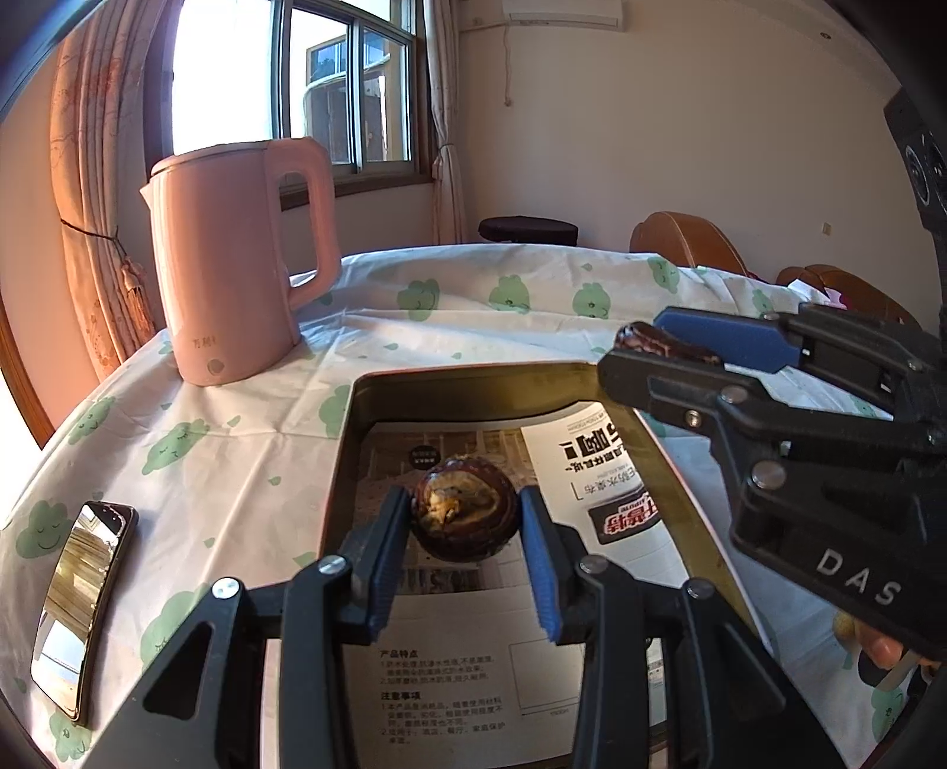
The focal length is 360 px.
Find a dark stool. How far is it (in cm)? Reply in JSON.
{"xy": [501, 228], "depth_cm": 184.5}
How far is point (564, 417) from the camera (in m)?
0.227
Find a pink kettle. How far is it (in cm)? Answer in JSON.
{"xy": [228, 297], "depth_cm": 25.0}
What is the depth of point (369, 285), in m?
0.365
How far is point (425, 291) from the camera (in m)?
0.365
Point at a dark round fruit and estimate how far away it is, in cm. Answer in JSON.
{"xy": [465, 506], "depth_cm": 10.4}
